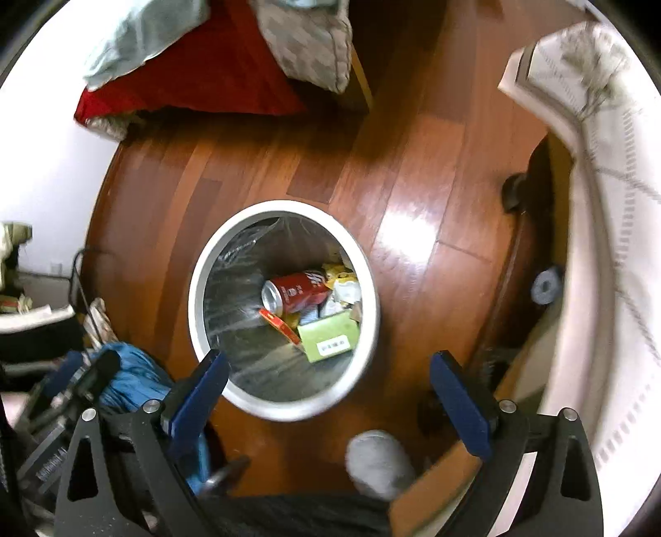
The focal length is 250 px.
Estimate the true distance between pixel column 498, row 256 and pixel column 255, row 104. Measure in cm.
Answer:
64.8 centimetres
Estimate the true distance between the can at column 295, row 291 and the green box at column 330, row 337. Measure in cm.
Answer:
9.4 centimetres
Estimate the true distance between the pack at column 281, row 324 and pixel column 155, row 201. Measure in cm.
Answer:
83.0 centimetres
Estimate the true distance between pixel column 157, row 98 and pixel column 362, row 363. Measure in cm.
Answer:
97.4 centimetres
